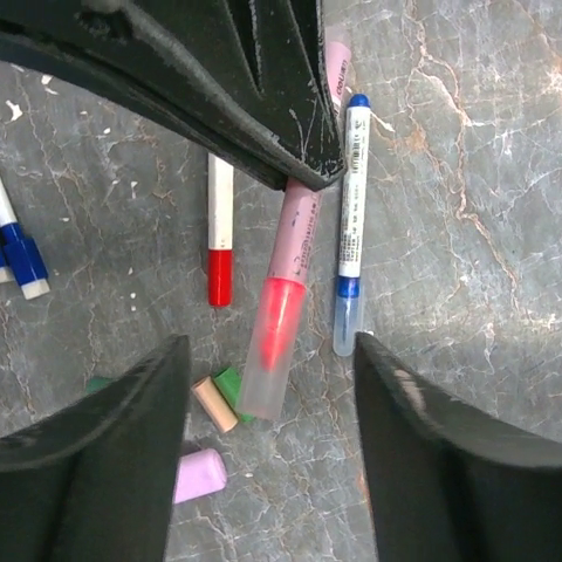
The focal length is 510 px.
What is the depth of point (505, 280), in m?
0.27
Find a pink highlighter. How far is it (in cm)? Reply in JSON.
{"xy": [285, 286], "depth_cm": 14.2}
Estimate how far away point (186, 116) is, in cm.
12.0
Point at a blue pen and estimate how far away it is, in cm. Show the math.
Location: (357, 116)
Opposite edges: (345, 356), (361, 94)
Span in the image = sqrt((361 - 345)^2 + (356 - 94)^2) = 262 px
Physical span ≈ 13.6 cm
Distance = focal length * physical span / span in the image = 510 * 13.6 / 262 = 26.5 cm
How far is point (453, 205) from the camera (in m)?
0.27
